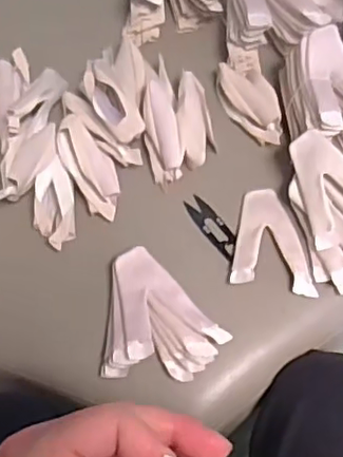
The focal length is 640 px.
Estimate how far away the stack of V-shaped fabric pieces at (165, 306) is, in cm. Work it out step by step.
Edges: (126, 251), (125, 376)
Actual size ~ 11.3 cm
Size in pixels = sqrt((126 - 125)**2 + (376 - 251)**2) = 125 px
Distance = focal length * actual size / size in pixels = 640 * 11.3 / 125 = 57.9 cm
